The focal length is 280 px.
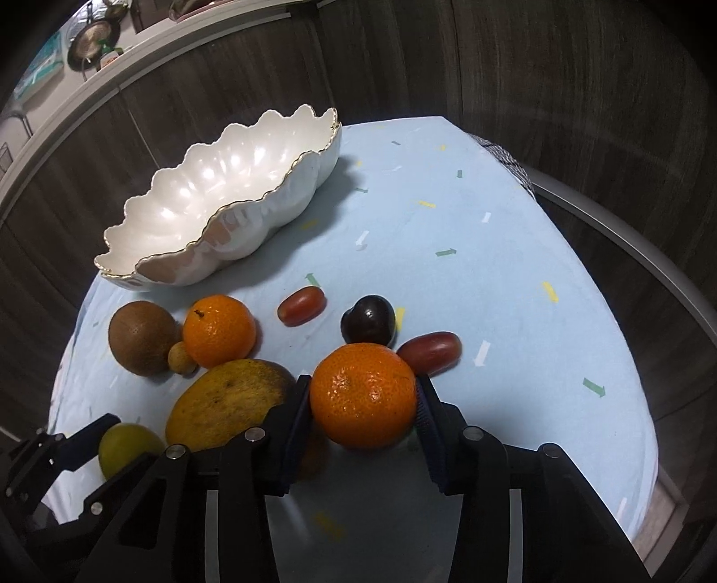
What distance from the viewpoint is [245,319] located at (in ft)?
0.489

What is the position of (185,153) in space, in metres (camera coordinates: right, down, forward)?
(-0.373, -0.329, 0.427)

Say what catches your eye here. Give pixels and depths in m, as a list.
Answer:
- orange [364, 395]: 0.095 m

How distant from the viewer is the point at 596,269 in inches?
11.64

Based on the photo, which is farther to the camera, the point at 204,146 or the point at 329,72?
the point at 329,72

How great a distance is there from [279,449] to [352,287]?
0.378 feet

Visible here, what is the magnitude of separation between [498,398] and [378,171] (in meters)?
0.234

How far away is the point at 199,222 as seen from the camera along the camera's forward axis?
0.884 feet

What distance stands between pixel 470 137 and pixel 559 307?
235mm

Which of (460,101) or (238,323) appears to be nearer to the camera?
(238,323)

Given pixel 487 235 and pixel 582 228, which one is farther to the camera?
pixel 582 228

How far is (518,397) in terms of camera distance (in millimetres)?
111

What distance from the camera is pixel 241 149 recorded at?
0.988 ft

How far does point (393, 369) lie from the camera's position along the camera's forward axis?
0.102 metres

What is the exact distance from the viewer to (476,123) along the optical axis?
321 mm

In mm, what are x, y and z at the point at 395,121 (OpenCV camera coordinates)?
(51, -284, 346)

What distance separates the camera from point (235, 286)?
0.197 m

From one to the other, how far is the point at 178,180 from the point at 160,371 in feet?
0.895
